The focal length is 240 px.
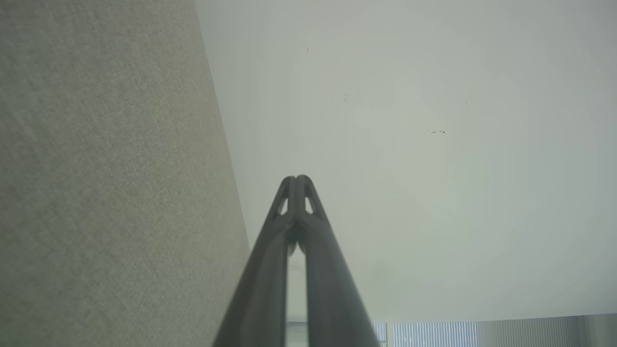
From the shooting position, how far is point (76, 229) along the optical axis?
14.0 centimetres

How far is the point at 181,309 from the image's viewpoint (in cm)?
25.2

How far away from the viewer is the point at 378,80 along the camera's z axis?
565 millimetres

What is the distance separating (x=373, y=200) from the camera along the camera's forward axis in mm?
780

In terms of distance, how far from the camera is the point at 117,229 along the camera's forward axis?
0.170 metres

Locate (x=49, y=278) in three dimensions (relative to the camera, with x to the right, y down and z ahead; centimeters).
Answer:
(-14.6, 6.4, 12.3)

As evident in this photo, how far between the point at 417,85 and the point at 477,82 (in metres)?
0.149

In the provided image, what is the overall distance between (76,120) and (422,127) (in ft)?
2.218

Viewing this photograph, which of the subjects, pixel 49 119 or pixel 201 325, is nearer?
pixel 49 119

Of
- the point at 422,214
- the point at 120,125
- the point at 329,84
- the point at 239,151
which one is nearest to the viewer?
the point at 120,125

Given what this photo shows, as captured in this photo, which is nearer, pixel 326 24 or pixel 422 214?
pixel 326 24

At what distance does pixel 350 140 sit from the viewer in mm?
655

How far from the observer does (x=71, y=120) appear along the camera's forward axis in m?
0.136

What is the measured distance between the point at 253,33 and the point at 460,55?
46.7 cm

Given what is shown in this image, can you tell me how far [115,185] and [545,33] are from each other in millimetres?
816

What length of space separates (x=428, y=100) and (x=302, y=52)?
0.335 metres

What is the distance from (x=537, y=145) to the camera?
0.669 meters

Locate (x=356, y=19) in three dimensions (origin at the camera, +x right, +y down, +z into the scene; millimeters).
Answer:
(102, -307, 491)

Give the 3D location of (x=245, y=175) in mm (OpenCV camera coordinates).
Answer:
(-187, 29, 709)

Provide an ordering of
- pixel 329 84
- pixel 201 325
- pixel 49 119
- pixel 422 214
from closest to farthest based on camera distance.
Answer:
pixel 49 119, pixel 201 325, pixel 329 84, pixel 422 214

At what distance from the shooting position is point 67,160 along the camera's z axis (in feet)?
0.441

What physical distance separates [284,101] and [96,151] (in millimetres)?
465

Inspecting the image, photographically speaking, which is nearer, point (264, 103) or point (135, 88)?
point (135, 88)
